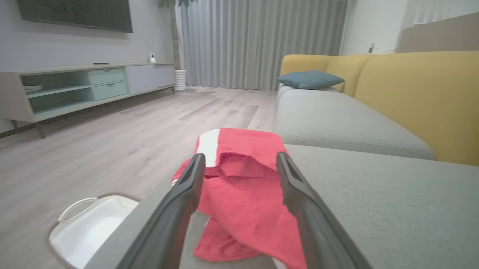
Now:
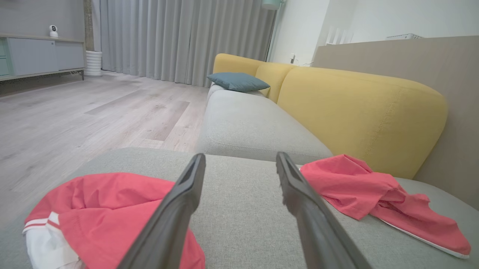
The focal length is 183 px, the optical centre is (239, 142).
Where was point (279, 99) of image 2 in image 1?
[357, 92]
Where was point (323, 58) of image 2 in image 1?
[411, 42]
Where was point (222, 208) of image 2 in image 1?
[311, 182]
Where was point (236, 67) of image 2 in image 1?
[304, 66]
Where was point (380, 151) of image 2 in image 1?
out of view
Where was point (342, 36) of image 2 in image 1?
[435, 12]
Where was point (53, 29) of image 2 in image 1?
[152, 56]
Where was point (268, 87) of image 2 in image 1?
[343, 81]
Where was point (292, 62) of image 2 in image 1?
[370, 52]
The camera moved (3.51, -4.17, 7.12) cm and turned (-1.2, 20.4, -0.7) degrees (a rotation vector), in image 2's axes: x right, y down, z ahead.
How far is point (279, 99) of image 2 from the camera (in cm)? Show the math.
Match in image 1: (357, 92)
Lens distortion: small
With the camera's turn undone = (357, 92) rotated by (1.2, -20.4, 0.7) degrees = (280, 96)
Shift in y = 96 - 99 = -3 px, too small to triangulate
Depth ~ 162.5 cm
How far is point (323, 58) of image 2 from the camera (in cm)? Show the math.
Match in image 1: (411, 42)
Lens distortion: too large to triangulate
Depth ~ 160.8 cm
